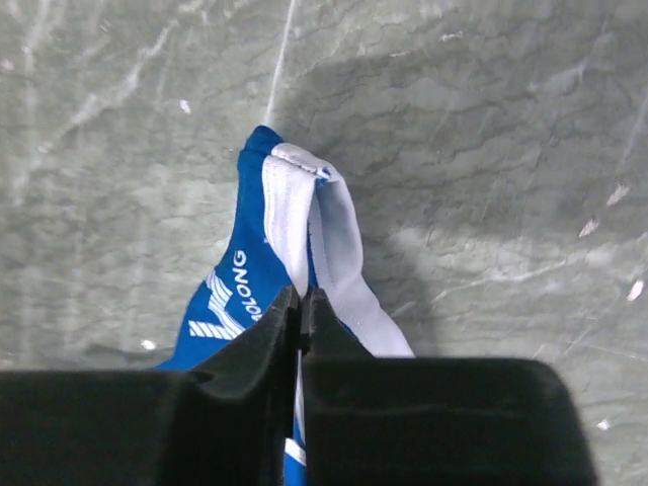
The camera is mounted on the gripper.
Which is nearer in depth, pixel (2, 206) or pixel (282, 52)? pixel (282, 52)
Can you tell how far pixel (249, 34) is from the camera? 6.3 inches
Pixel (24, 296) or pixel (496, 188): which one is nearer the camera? pixel (496, 188)
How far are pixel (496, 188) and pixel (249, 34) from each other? 4.2 inches
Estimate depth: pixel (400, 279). 7.3 inches
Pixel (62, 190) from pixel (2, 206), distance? 1.6 inches
